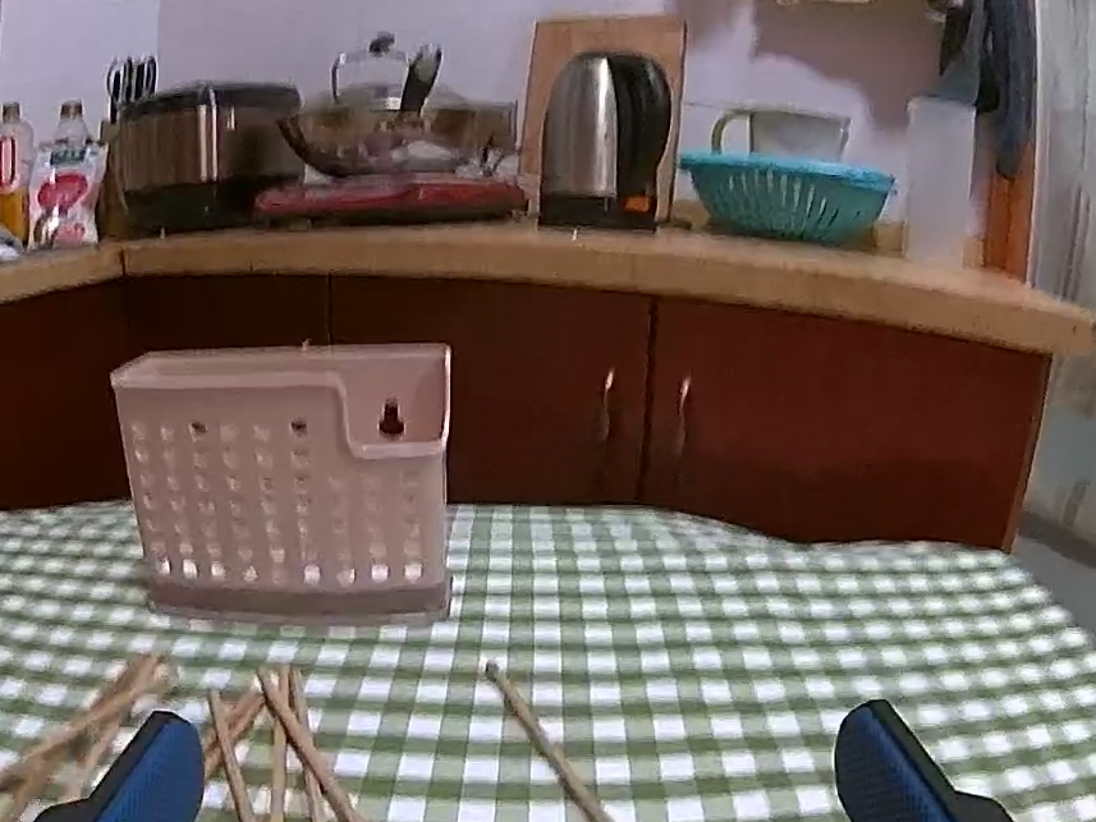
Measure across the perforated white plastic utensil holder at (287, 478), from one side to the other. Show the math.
Actual size ≈ 15.7 cm
Opposite edges: (280, 349), (288, 616)
Apparent size = √((288 - 280)² + (616 - 349)²) = 267 px
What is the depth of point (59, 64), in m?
1.26
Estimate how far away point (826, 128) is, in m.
0.91
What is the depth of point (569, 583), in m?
0.50
